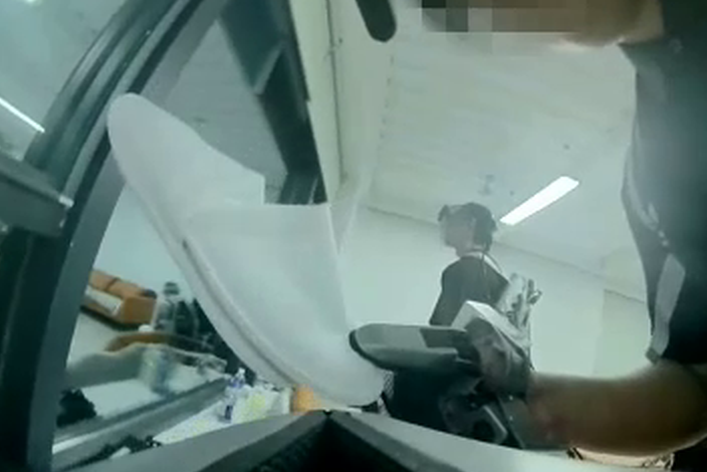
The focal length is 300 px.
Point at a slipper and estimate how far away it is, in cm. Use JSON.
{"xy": [256, 260], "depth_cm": 18.6}
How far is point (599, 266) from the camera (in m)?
3.66
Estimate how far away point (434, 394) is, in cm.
22.9
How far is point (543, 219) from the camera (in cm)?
320.4
